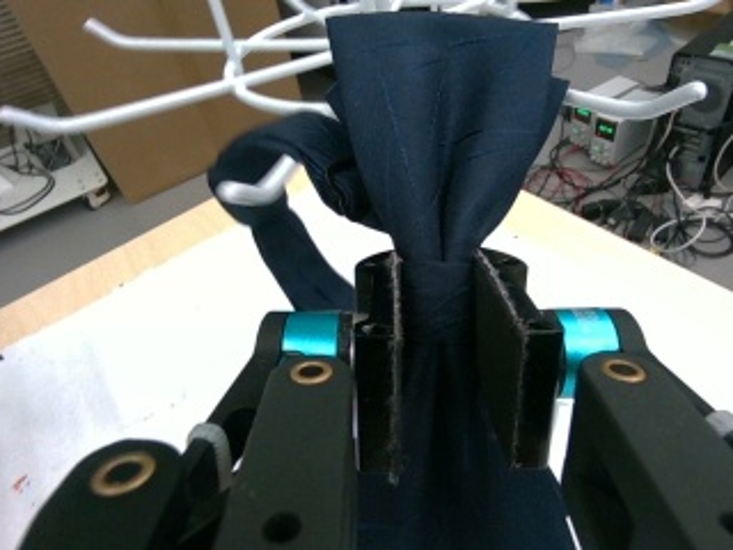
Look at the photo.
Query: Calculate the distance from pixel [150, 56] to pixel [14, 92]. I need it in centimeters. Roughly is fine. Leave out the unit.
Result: 99
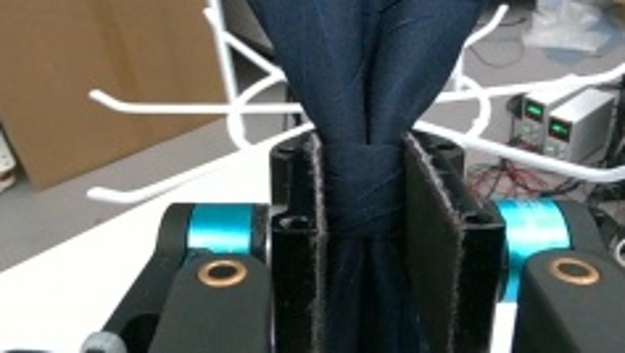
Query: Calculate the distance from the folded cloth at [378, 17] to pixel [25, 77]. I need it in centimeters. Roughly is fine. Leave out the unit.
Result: 179
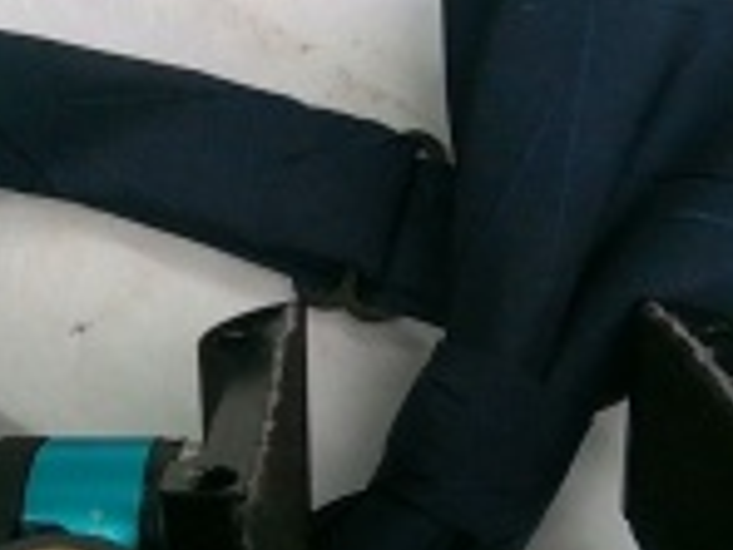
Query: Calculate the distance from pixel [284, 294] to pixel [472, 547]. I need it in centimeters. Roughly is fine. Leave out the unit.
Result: 4
